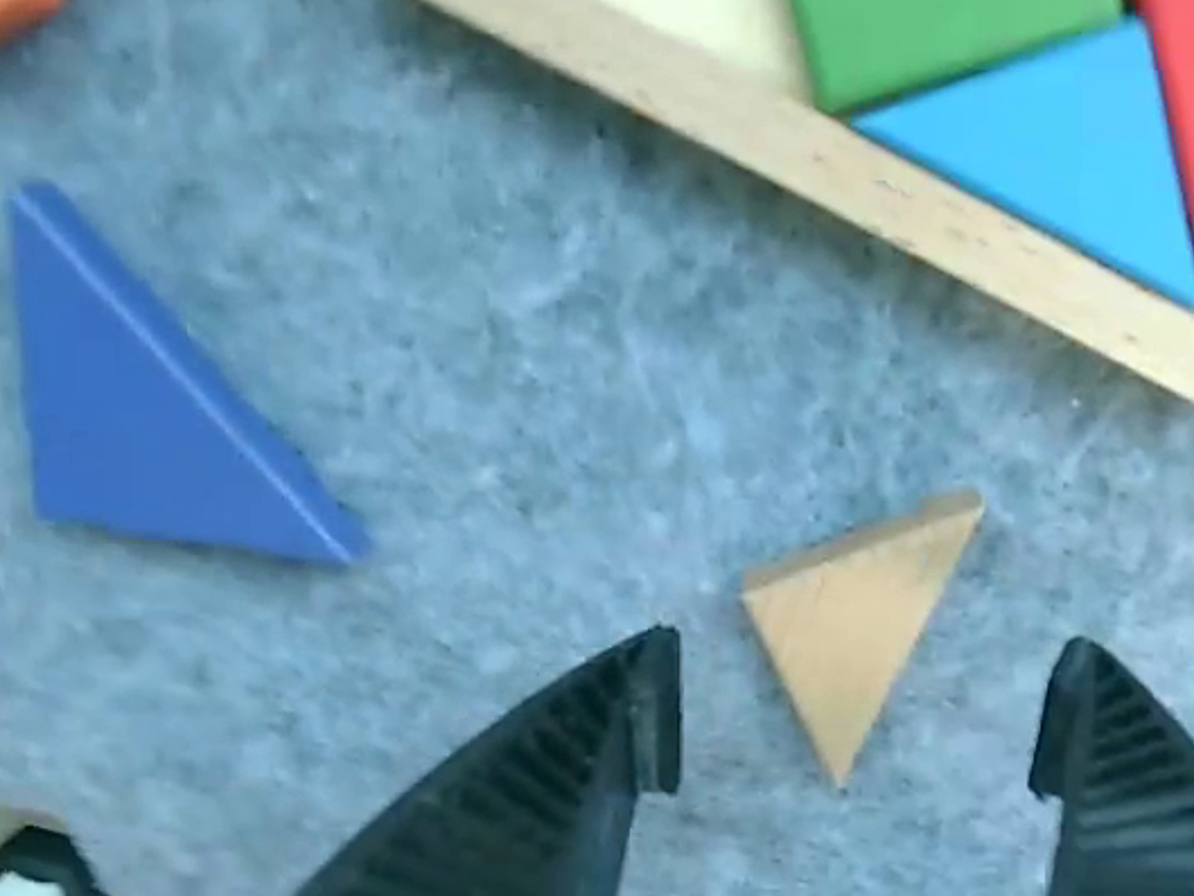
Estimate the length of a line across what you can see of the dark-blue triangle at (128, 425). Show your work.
True span: about 3.3 cm
Opposite edges: (36, 509), (205, 357)
Span in the image = sqrt((205 - 36)^2 + (509 - 357)^2) = 227 px
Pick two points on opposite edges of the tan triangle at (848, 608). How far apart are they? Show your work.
True span: about 2.3 cm
Opposite edges: (768, 567), (914, 643)
Span in the image = sqrt((914 - 768)^2 + (643 - 567)^2) = 165 px
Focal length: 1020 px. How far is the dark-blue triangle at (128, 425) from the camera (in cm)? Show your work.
Distance from the camera = focal length * true span / span in the image = 1020 * 3.3 / 227 = 14.8 cm
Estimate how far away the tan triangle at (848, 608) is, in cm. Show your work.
Distance from the camera = focal length * true span / span in the image = 1020 * 2.3 / 165 = 14.2 cm
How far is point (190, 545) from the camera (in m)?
0.150
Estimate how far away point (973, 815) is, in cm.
15.3
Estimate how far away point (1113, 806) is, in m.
0.093
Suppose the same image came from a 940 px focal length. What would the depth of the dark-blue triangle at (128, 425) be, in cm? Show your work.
Distance from the camera = focal length * true span / span in the image = 940 * 3.3 / 227 = 13.7 cm
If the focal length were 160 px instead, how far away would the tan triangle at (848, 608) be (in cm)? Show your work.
Distance from the camera = focal length * true span / span in the image = 160 * 2.3 / 165 = 2.2 cm
